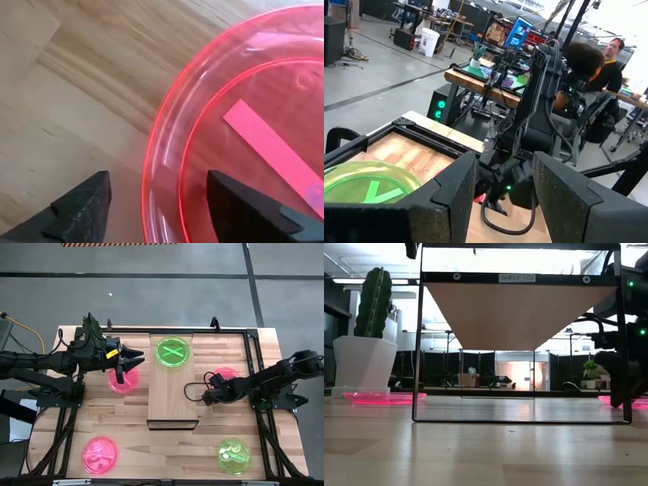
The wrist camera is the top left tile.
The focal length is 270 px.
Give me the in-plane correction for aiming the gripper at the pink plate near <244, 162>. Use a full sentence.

To line the gripper up with the pink plate near <244, 162>, it should move 37 millimetres to the right and 5 millimetres up.

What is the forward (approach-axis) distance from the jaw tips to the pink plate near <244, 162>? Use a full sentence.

Ignoring sideways offset, the pink plate near <244, 162> is ahead of the fingertips along the approach axis by 9 millimetres.

